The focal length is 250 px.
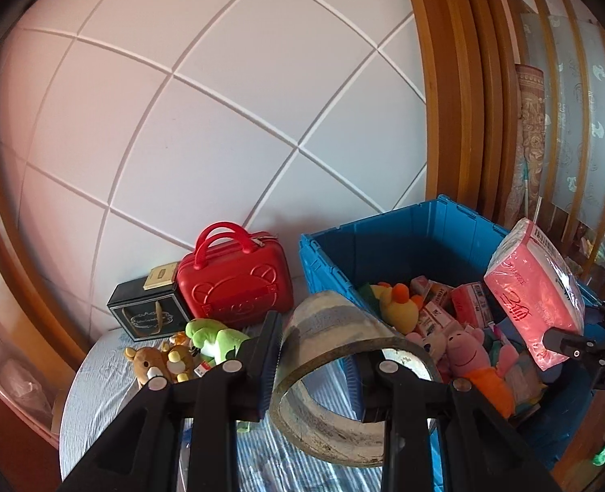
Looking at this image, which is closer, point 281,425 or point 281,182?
point 281,425

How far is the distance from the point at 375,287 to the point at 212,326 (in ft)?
1.315

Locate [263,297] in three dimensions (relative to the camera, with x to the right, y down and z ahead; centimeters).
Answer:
(-10.6, 13.7, 65.5)

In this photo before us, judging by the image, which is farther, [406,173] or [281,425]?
[406,173]

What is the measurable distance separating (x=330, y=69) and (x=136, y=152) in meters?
0.587

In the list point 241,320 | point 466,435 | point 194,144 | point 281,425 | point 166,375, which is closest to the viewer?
point 466,435

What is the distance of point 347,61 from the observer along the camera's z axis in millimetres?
575

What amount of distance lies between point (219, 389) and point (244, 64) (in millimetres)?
705

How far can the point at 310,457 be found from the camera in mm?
365

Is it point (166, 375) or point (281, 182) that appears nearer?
point (166, 375)

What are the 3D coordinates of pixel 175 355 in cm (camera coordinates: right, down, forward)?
(-31.4, 26.3, 50.9)

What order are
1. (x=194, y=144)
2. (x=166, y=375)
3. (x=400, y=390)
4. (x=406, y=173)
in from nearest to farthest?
(x=400, y=390)
(x=166, y=375)
(x=194, y=144)
(x=406, y=173)

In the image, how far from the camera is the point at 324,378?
20.91 inches

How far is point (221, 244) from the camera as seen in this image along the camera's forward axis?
2.170 ft

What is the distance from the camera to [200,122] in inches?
22.18

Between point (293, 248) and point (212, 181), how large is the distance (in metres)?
0.342

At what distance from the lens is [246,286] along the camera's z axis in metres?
0.624

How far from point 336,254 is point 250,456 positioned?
1.622 ft

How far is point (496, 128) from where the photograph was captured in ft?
2.069

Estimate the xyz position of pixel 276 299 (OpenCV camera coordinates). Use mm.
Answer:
(-72, 145, 670)

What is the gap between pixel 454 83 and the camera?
560 mm

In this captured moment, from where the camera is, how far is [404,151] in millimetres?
766

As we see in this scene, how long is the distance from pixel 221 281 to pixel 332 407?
0.400 metres
